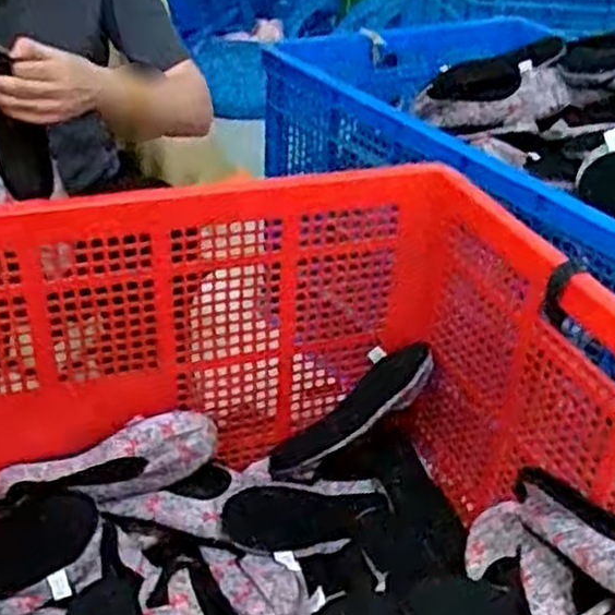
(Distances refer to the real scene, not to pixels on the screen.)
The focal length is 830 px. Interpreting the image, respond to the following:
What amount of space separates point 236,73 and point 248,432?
1.882 meters

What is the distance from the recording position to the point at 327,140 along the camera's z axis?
1456mm

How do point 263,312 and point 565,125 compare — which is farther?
point 565,125

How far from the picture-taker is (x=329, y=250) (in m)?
1.047

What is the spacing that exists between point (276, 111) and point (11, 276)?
0.685m

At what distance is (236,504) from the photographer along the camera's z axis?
1.042m

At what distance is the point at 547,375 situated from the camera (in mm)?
906

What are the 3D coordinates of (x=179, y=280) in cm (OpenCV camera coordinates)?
(-14.9, -3.0, 98.5)

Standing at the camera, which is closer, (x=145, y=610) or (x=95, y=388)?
(x=145, y=610)

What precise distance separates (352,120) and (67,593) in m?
0.884

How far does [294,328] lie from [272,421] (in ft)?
0.479

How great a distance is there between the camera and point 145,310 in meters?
0.990

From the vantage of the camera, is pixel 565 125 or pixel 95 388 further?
pixel 565 125

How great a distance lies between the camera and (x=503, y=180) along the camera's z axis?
1240mm

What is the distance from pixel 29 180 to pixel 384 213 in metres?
0.530

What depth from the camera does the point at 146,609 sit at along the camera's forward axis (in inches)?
36.37

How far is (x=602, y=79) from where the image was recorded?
4.633 ft

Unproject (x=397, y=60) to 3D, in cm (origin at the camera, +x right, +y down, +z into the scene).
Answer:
(21.5, -58.3, 199.4)

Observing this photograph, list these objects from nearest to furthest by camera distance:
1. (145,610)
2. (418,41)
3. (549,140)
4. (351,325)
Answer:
(145,610), (351,325), (549,140), (418,41)

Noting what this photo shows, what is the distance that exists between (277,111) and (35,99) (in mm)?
597

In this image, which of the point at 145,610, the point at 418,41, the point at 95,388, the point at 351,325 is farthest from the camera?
the point at 418,41

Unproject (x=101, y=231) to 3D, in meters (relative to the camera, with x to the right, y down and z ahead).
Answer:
(-0.217, -0.079, 0.901)

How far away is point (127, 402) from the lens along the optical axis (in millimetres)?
1042
